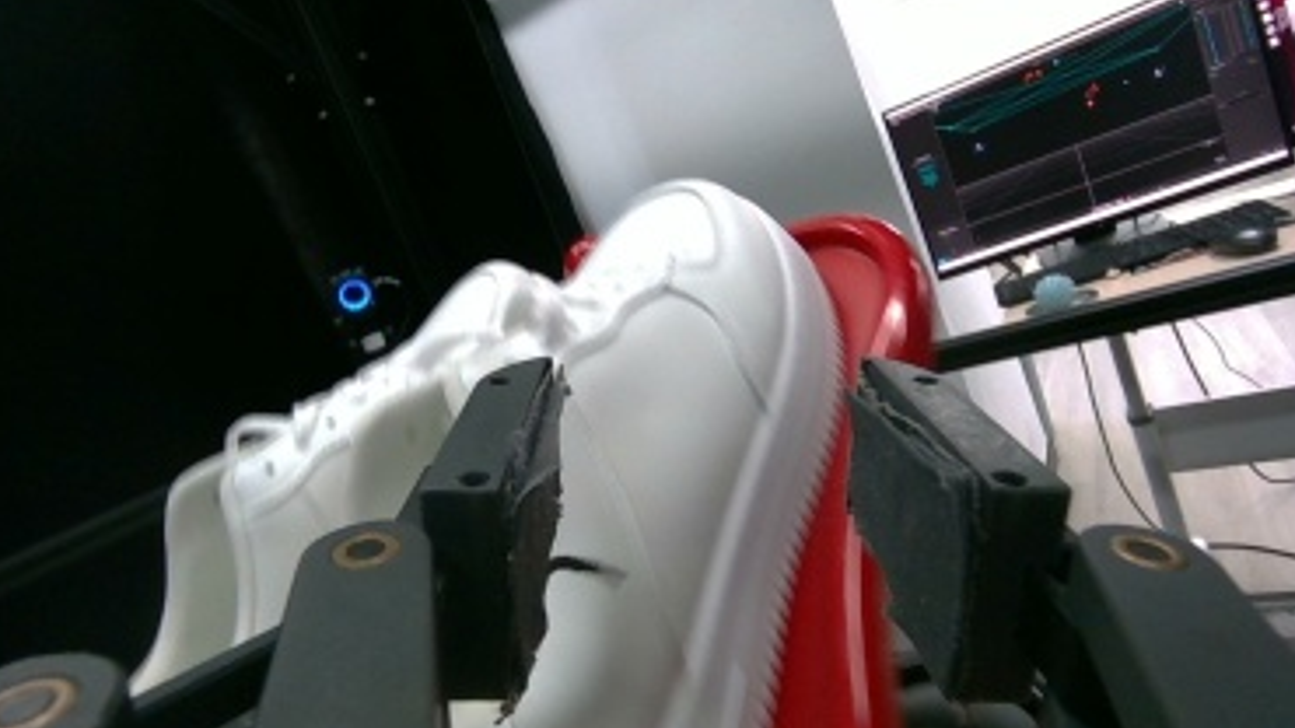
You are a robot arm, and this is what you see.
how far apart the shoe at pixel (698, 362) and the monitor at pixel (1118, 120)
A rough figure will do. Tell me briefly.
That's roughly 1539 mm.
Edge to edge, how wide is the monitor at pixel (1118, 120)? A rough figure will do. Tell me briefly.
347 mm, roughly.
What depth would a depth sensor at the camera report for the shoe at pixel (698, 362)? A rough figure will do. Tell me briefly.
Depth: 218 mm.
